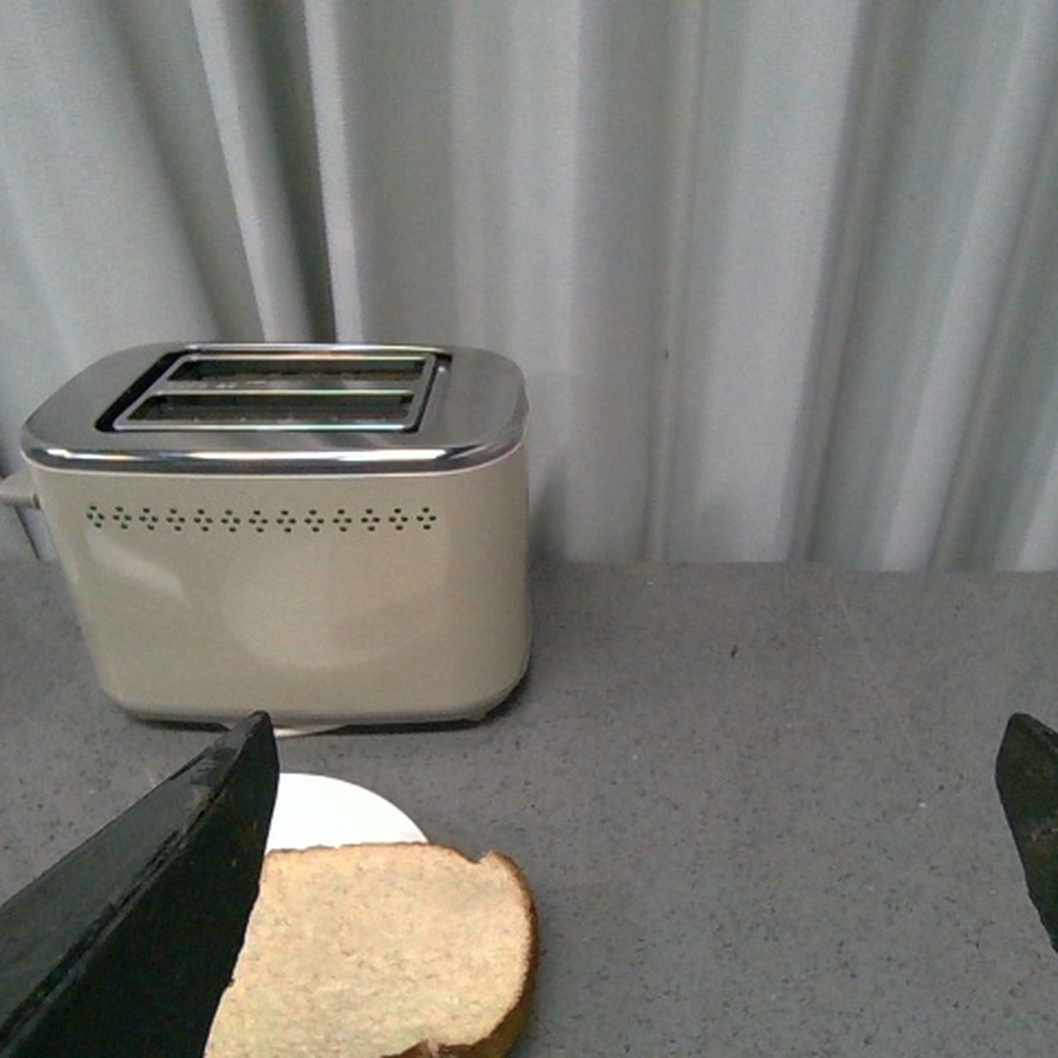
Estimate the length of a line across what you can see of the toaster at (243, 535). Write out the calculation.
Physical size ≈ 23.6 cm
Opposite edges: (51, 535), (525, 535)
Apparent size = 525 - 51 = 474 px
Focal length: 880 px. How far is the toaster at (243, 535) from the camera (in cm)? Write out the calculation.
Depth = focal length × physical size / apparent size = 880 × 23.6 / 474 = 43.8 cm
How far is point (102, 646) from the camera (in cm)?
47.0
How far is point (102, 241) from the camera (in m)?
0.538
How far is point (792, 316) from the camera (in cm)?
56.8
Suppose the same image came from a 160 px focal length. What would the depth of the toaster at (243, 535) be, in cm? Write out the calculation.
Depth = focal length × physical size / apparent size = 160 × 23.6 / 474 = 8.0 cm
